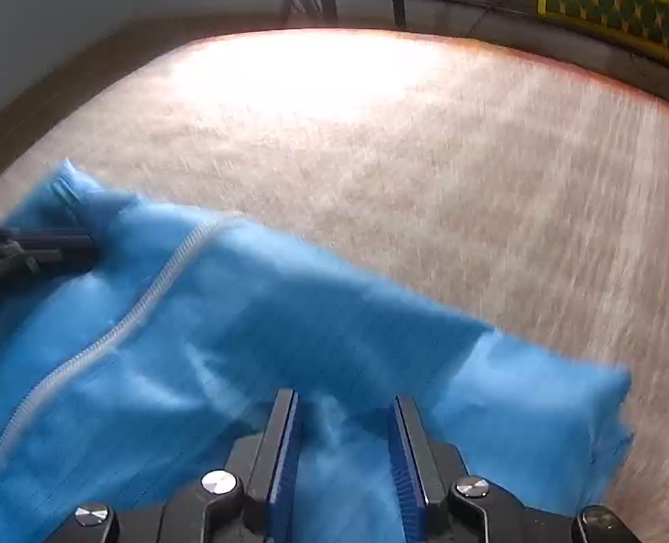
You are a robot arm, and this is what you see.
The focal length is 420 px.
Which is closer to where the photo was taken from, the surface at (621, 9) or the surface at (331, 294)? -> the surface at (331, 294)
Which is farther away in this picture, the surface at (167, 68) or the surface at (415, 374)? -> the surface at (167, 68)
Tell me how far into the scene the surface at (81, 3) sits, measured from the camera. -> 162 cm
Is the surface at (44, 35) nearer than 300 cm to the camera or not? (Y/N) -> Y
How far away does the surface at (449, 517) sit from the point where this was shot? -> 7 cm
